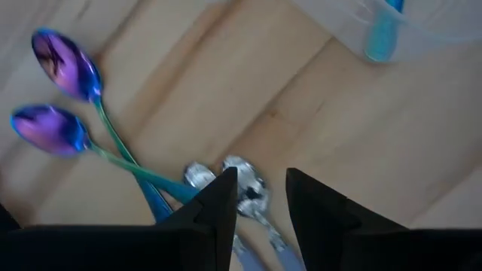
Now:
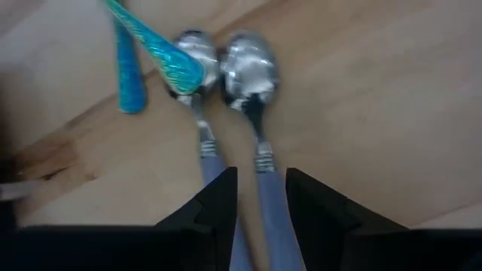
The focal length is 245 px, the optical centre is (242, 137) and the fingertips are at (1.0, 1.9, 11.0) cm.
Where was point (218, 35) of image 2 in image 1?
[215, 164]
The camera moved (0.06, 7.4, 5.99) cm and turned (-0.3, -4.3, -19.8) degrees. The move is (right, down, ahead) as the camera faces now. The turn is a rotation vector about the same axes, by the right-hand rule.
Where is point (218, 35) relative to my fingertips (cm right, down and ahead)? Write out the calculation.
In image 1: (215, 164)
Lens distortion: small
With the camera's turn undone = (215, 164) rotated by (0.3, 4.3, 19.8) degrees = (226, 155)
Parallax in y = 155 - 35 = 120 px
Pixels from centre = 155 - 137 = 18 px
Depth = (focal length · move down - pixels from centre · move ahead) / parallax = (245 · 7.4 - 18 · 5.99) / 120 = (1813 - 107.82) / 120 = 1705.18 / 120 = 14.2 cm
Right of the camera = (x - centre x) · depth / focal length = (218 - 242) · 14.2 / 245 = -1.4 cm
Down from the camera = (y - centre y) · depth / focal length = (35 - 137) · 14.2 / 245 = -5.9 cm
From the fingertips = (right, down, depth) - fingertips = (-1.4, -5.9, 14.2) - (1.0, 1.9, 11.0) = (-2.4, -7.8, 3.2) cm
Would the fingertips close on that exact spot? no
